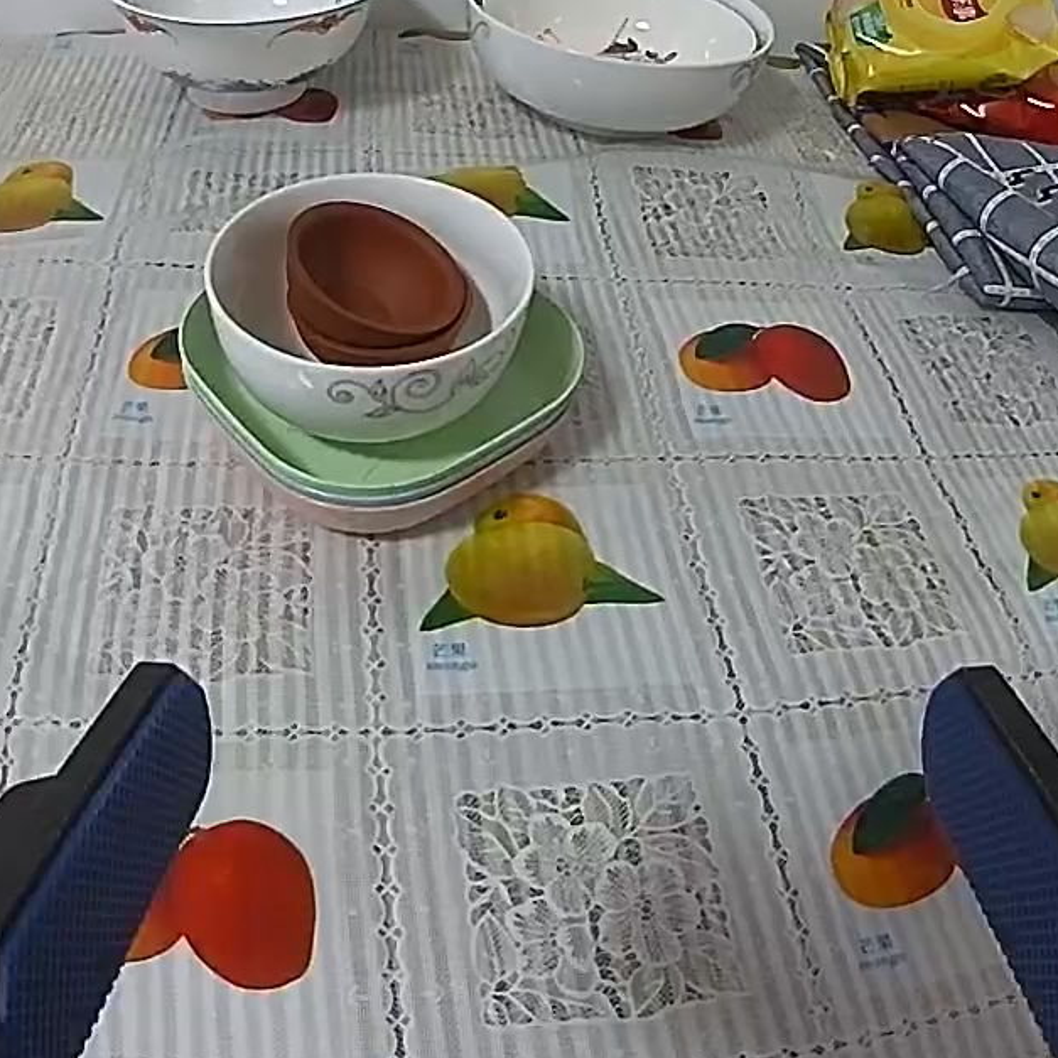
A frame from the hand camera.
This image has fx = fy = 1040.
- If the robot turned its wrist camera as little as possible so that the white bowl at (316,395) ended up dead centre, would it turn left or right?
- Left
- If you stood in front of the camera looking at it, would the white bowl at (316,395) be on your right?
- Yes
